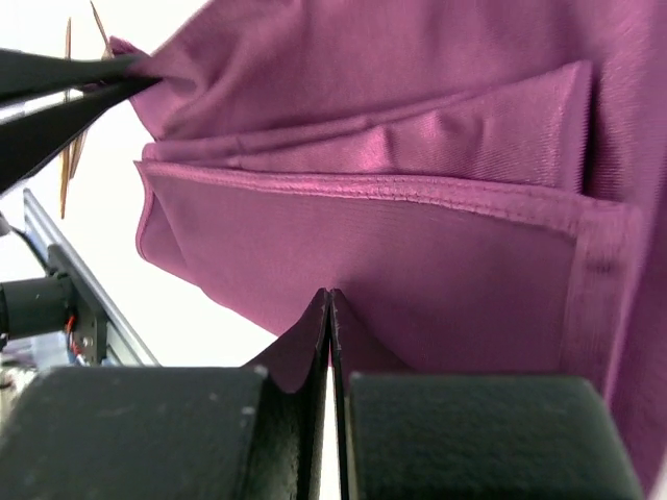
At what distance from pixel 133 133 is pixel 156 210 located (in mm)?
92

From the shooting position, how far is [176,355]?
0.937 ft

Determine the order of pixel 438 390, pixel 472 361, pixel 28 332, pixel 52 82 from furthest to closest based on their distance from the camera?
pixel 28 332 → pixel 52 82 → pixel 472 361 → pixel 438 390

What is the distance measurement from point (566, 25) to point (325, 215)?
0.089 meters

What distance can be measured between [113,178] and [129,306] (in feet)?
0.361

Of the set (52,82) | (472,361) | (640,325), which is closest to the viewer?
(640,325)

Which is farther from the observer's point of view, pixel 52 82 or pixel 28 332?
pixel 28 332

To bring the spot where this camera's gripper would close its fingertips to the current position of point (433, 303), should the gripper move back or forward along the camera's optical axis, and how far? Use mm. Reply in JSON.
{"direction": "back", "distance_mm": 26}

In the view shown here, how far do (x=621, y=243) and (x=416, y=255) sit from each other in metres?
0.053

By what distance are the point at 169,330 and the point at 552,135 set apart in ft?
0.892

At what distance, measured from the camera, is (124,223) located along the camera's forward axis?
1.099ft

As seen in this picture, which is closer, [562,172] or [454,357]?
[562,172]

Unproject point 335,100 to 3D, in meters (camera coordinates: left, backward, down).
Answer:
(0.000, -0.149, -0.055)

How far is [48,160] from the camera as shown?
0.142m

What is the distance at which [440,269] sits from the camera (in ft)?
0.395

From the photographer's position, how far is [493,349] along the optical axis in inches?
4.47

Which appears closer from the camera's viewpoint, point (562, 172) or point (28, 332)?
point (562, 172)

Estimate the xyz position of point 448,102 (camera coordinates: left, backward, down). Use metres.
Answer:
(-0.033, -0.118, -0.043)

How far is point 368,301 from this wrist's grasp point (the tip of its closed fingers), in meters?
0.017

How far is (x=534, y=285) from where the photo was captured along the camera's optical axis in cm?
10.4

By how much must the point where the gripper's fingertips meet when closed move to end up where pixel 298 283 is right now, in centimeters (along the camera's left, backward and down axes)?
(1.2, -1.7, -0.4)

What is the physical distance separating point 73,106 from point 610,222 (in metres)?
0.175

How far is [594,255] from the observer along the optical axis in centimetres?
9.4

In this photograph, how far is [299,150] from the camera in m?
0.157

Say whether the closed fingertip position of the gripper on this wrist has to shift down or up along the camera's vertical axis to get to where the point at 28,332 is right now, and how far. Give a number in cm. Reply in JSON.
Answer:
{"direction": "down", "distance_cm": 6.8}

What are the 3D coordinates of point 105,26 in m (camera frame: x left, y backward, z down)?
(0.184, -0.323, -0.178)

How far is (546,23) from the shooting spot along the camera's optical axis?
9.7 cm
